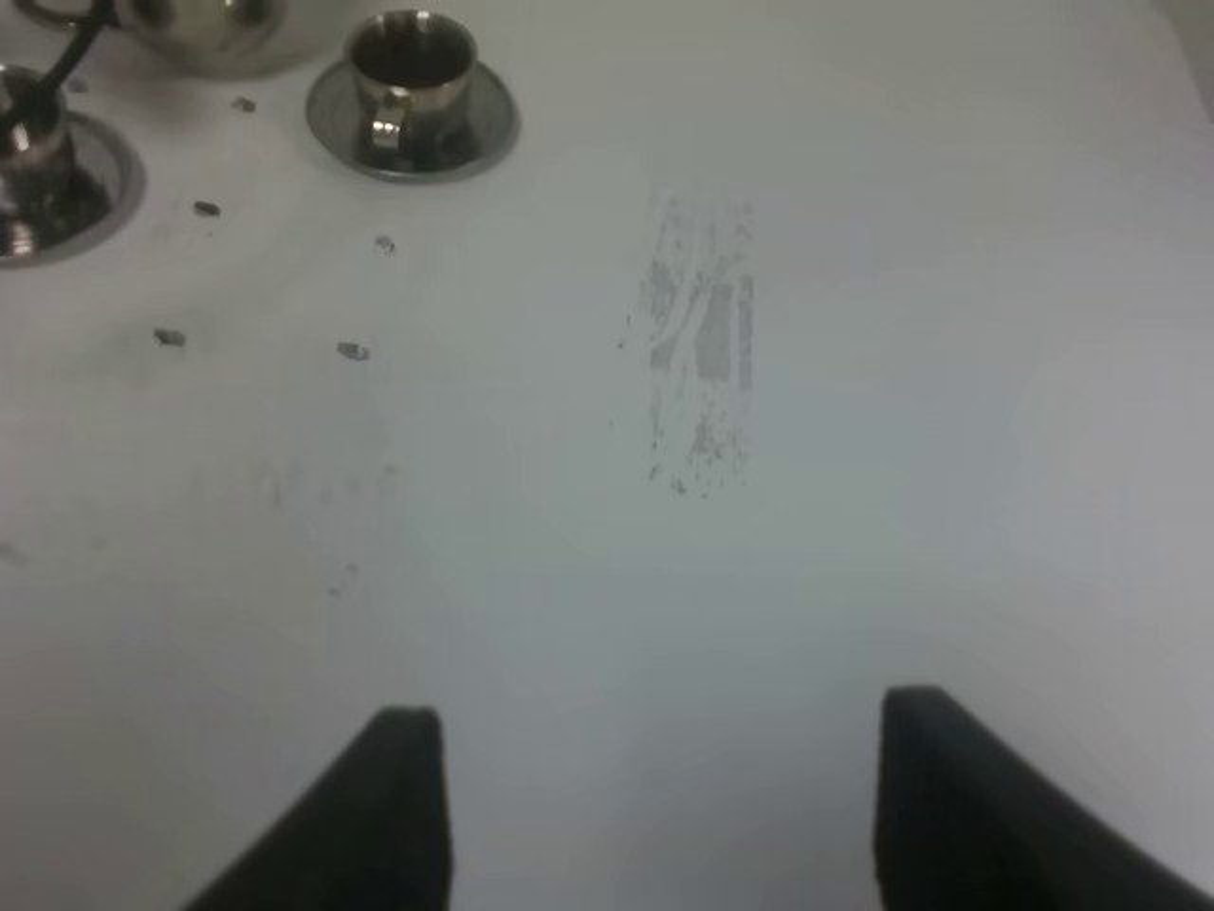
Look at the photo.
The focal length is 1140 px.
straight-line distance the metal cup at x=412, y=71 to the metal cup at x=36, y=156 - 17.5 centimeters
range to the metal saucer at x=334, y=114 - 56.0 centimeters
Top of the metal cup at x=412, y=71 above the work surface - 4.0 centimeters
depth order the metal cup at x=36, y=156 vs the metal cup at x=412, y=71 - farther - the metal cup at x=412, y=71
